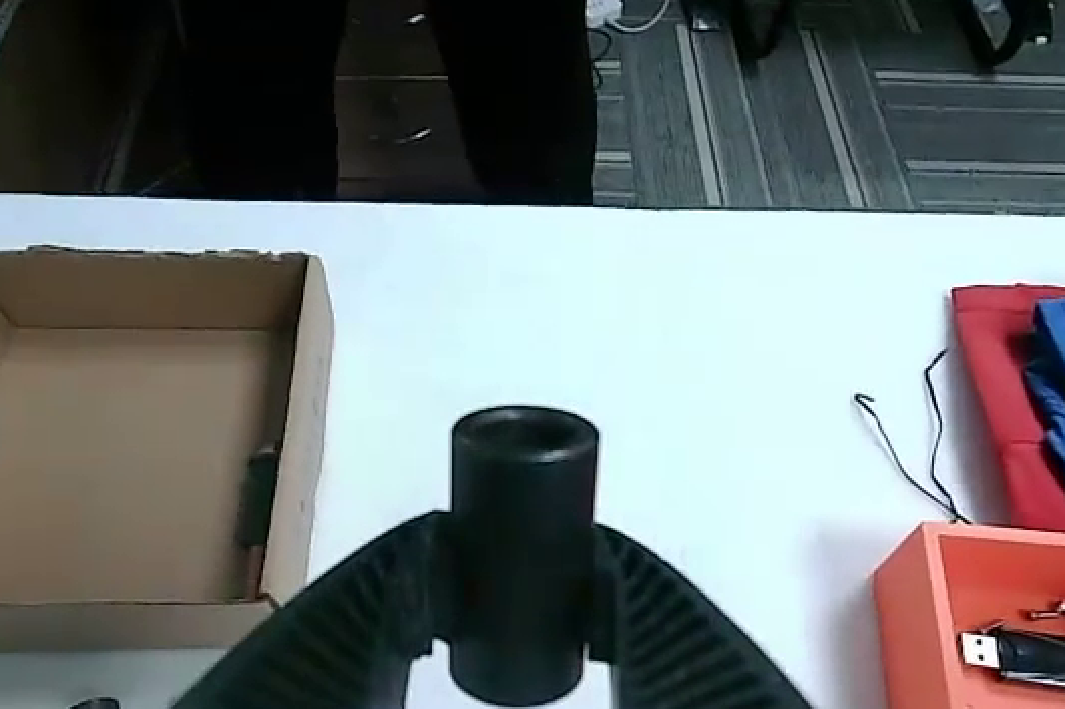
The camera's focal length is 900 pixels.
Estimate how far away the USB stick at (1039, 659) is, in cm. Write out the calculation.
Actual span ≈ 1.9 cm
Opposite edges: (1036, 682), (1044, 632)
Span in the image = √((1044 - 1036)² + (682 - 632)²) = 51 px
Depth = focal length · actual span / span in the image = 900 · 1.9 / 51 = 33.5 cm
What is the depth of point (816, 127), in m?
1.415
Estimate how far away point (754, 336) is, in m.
0.423
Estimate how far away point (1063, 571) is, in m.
0.338
